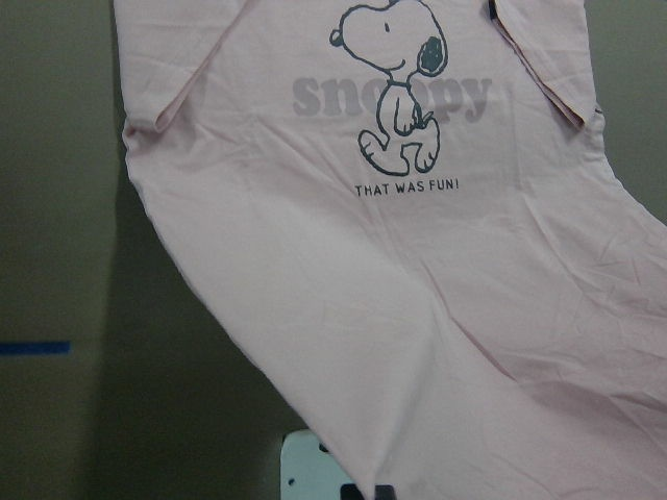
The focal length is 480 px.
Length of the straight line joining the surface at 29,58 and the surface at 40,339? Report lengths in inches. 8.7 inches
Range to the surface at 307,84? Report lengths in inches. 17.4 inches
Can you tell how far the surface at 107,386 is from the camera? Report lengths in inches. 15.6 inches
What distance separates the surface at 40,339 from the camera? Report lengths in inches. 15.0 inches
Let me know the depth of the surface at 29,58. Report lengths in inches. 14.9 inches
